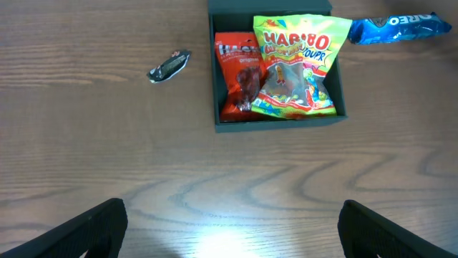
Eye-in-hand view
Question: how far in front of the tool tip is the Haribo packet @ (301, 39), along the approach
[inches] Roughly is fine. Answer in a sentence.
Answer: Counting only the direction the gripper points, the Haribo packet @ (301, 39) is ahead of the jaw tips by 12 in.

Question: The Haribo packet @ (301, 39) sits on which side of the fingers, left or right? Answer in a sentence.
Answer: To reach the Haribo packet @ (301, 39), the hand has to go right.

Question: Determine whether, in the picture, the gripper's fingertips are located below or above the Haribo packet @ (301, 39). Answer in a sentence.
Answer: The gripper's fingertips appear below the Haribo packet @ (301, 39) in the picture.

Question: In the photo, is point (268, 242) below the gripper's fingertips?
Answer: Yes.

